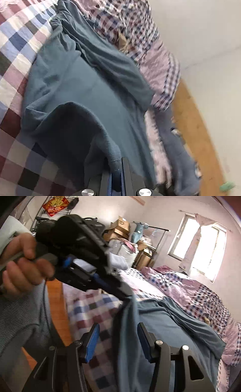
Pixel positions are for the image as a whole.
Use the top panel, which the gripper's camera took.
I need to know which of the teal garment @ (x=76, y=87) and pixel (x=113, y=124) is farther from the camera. pixel (x=113, y=124)
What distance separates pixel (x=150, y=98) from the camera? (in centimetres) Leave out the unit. 62.0
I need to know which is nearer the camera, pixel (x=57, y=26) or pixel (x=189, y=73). pixel (x=57, y=26)
